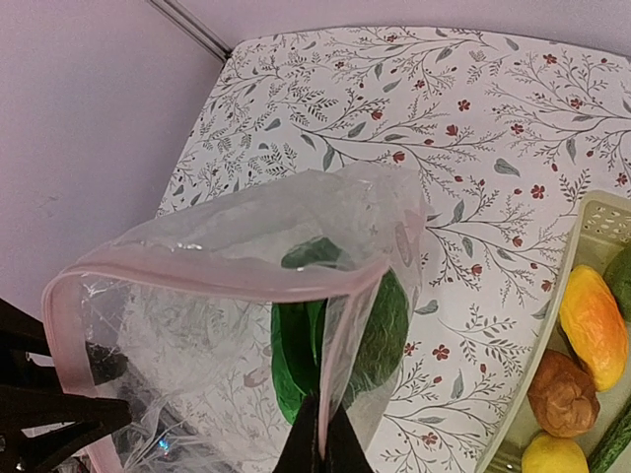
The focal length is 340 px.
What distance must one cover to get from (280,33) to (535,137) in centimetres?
50.2

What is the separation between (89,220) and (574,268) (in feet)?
2.42

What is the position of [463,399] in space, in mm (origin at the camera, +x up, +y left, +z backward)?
(-169, -150, -292)

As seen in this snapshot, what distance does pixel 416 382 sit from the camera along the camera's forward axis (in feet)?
1.05

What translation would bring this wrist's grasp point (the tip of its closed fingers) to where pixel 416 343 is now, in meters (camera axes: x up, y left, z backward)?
(-0.063, -0.104, -0.239)

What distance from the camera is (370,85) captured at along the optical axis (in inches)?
17.45

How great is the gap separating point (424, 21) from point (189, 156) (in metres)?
0.48

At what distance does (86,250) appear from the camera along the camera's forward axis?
21.70 inches

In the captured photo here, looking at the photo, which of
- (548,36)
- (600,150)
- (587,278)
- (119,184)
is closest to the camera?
(587,278)

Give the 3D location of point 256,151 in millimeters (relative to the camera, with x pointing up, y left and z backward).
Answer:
(132, 95, -517)

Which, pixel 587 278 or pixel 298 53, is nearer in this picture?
pixel 587 278

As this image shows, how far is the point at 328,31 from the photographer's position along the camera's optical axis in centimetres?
51.6

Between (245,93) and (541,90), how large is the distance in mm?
488

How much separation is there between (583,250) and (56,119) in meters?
0.78

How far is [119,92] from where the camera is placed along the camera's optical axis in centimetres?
52.7

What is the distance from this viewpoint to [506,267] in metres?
0.31

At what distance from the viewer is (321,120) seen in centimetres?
46.9

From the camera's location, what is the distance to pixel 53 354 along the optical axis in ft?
0.34

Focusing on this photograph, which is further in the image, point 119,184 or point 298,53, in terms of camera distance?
point 119,184

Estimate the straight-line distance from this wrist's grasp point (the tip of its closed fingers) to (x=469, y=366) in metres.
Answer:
0.27

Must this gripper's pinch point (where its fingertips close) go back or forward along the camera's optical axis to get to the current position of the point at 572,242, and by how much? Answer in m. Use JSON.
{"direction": "forward", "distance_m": 0.119}

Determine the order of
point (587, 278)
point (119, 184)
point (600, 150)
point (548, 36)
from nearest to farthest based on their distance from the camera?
point (587, 278)
point (600, 150)
point (548, 36)
point (119, 184)

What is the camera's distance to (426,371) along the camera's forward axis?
319 millimetres

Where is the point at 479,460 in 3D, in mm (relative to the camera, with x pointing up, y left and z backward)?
(-230, -166, -260)

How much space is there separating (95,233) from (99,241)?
0.02 m

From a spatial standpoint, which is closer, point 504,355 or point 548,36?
point 504,355

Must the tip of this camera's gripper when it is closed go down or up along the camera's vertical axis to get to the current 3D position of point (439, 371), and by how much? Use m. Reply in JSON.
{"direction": "down", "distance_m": 0.090}
